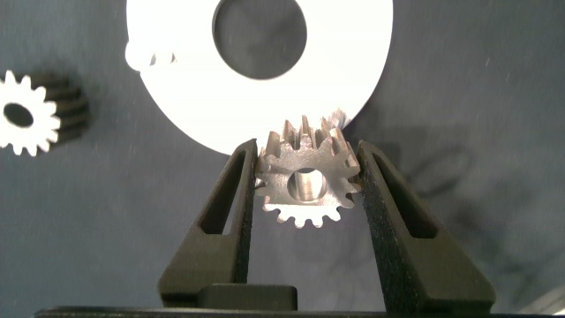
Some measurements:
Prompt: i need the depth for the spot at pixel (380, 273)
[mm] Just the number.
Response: 93

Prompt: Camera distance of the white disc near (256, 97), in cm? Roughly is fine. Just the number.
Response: 16

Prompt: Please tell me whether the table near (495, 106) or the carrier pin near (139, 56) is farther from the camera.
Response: table

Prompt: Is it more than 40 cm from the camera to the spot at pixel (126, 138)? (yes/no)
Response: no

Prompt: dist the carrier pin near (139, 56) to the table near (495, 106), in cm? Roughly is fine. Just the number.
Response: 19

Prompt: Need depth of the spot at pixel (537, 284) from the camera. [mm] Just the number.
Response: 213

